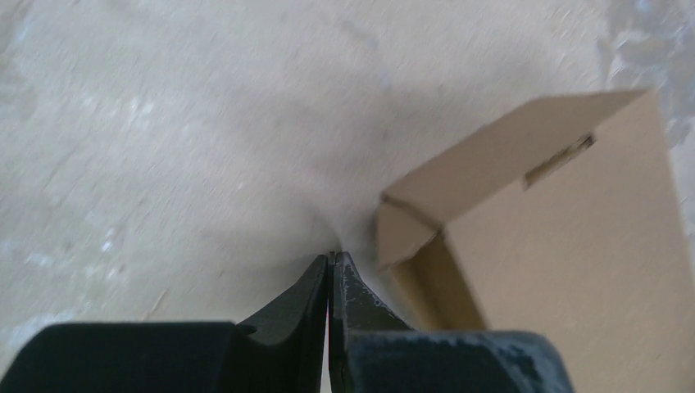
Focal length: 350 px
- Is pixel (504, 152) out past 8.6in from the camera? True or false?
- false
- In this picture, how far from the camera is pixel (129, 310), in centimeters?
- The camera is 13.4cm from pixel (129, 310).
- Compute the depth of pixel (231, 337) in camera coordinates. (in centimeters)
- Somewhere near 3.6cm.
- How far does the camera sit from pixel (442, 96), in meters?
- The depth is 0.153m.
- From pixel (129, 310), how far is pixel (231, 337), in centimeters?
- My estimate is 12.6cm.
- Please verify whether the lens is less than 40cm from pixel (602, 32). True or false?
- true
